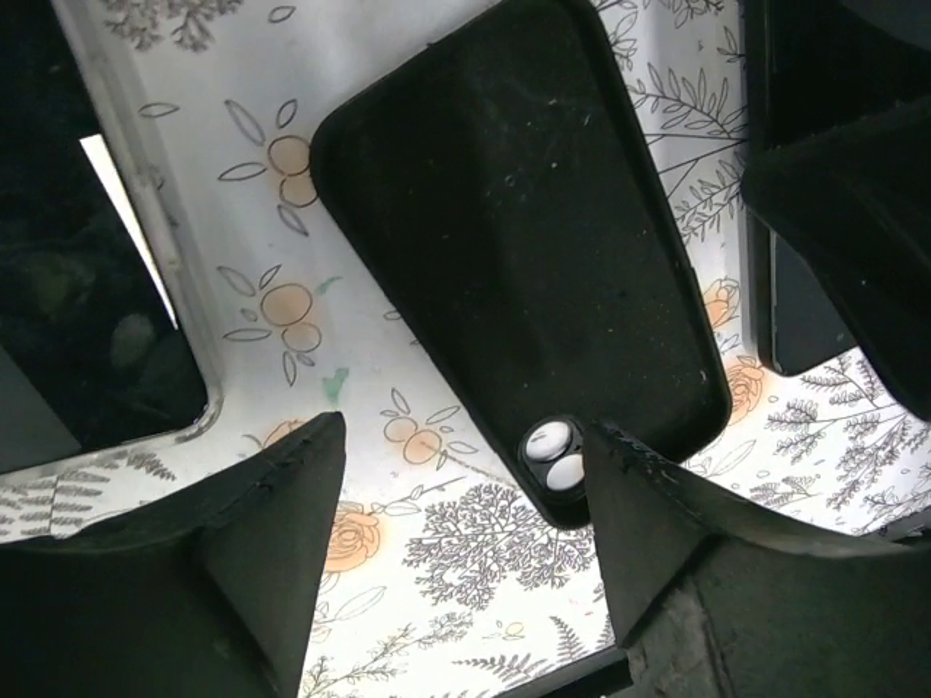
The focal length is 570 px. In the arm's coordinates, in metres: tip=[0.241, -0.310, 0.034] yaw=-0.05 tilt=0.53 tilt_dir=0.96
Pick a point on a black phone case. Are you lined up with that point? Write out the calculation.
Black phone case: pixel (489, 181)
Going straight down, the gripper lands at: (438, 389)
Error right in the image ≈ 0.012 m
Error up in the image ≈ 0.060 m
Image right, in the arm's axes = (cos(yaw), sin(yaw)) = (cos(-0.05), sin(-0.05)) = (0.999, -0.050)
Image up, in the arm's axes = (-sin(yaw), cos(yaw)) = (0.050, 0.999)
Move = error right · image right + error up · image up = 0.012 · (0.999, -0.050) + 0.060 · (0.050, 0.999) = (0.015, 0.059) m
New position = tip + move = (0.241, -0.310) + (0.015, 0.059) = (0.256, -0.251) m
Distance to move = √(0.015² + 0.059²) = 0.061 m
Lined up (within 0.02 m)? 0.061 ≥ 0.02, so no
